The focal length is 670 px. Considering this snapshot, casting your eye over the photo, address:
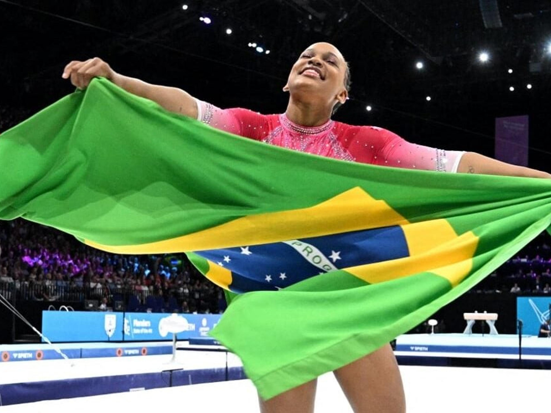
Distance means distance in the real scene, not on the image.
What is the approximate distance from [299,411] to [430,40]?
11.2 meters

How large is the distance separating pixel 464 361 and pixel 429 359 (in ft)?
1.46

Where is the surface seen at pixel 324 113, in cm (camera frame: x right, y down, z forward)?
(15, -29, 209)

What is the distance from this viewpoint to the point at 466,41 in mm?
11838

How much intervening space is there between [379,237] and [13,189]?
1163 mm

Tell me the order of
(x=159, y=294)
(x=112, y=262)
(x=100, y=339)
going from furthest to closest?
(x=112, y=262) > (x=159, y=294) > (x=100, y=339)

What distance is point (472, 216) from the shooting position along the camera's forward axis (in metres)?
1.92

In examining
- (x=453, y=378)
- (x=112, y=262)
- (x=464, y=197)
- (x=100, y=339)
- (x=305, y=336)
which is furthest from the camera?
(x=112, y=262)

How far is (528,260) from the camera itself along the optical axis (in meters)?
16.9

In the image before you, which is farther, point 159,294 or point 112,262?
point 112,262

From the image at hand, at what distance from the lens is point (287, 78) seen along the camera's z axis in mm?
14366

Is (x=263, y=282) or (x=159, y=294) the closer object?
(x=263, y=282)

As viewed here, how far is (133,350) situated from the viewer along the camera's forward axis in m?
8.30

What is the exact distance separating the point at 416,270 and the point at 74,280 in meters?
11.3

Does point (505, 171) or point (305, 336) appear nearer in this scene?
point (305, 336)

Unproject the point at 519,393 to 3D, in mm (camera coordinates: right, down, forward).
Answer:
(1410, 1083, 3860)

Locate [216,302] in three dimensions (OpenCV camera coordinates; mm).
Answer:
(-1247, 2031, 14358)

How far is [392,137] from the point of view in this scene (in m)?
2.07

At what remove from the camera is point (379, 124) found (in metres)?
17.2

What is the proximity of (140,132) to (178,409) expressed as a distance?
170 centimetres

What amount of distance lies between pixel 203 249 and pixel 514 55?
12.7 m

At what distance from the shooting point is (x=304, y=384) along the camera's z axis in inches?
67.1

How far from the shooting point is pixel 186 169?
2.02m
